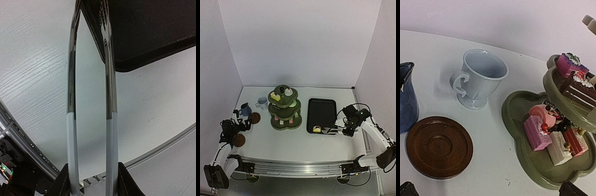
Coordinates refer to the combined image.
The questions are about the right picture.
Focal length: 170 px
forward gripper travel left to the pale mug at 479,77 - 20.5cm
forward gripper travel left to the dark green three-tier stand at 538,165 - 16.7cm
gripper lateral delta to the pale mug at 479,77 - 1.6cm to the left
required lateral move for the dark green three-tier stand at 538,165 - Right
